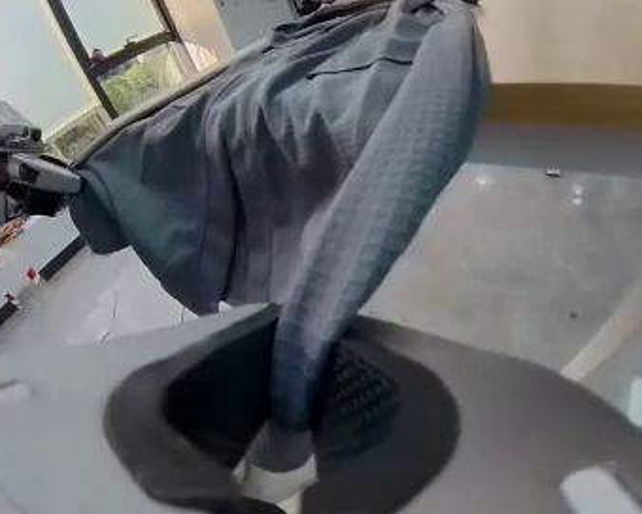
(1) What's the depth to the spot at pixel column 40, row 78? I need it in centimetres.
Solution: 122
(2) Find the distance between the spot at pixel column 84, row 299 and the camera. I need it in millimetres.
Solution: 1324
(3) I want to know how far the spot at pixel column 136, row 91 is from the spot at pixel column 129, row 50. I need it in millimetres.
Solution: 379
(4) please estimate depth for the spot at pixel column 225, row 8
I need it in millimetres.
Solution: 1520
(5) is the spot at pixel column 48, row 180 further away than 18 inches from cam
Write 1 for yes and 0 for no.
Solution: 0
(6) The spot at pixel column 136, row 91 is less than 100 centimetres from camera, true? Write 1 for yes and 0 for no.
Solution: 0
